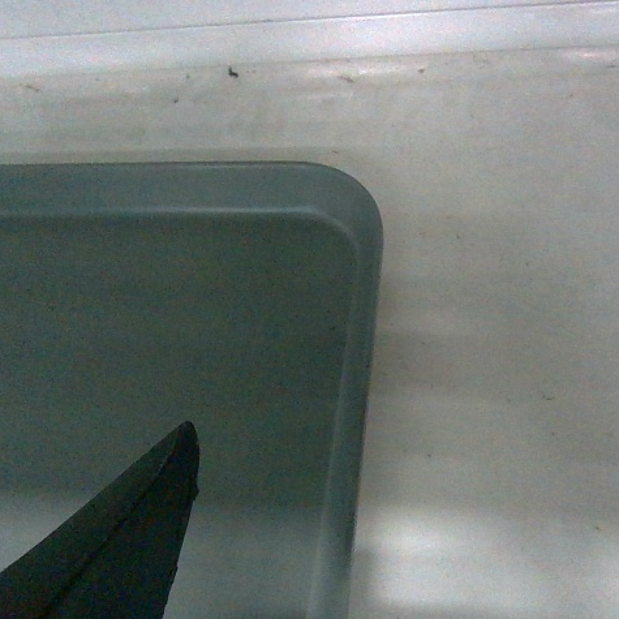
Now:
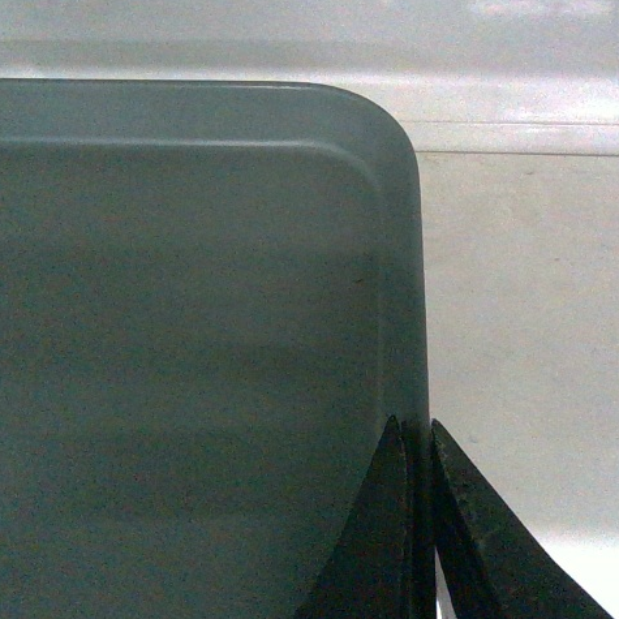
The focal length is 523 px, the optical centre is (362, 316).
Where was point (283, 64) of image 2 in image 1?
out of view
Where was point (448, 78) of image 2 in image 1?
out of view
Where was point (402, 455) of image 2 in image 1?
on the gripper
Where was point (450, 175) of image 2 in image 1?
[513, 66]
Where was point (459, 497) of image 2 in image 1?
on the gripper
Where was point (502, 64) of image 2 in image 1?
out of view
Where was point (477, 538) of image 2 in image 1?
on the gripper
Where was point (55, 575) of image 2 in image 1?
out of view
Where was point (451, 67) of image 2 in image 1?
out of view
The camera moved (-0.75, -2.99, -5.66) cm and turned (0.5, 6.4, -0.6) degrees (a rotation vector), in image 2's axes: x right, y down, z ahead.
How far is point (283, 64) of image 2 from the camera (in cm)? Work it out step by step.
Match in image 1: out of view, so can't triangulate
Depth by eye: about 27.2 cm
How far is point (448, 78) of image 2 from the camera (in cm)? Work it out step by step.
Match in image 1: out of view, so can't triangulate
Depth by eye: about 27.6 cm
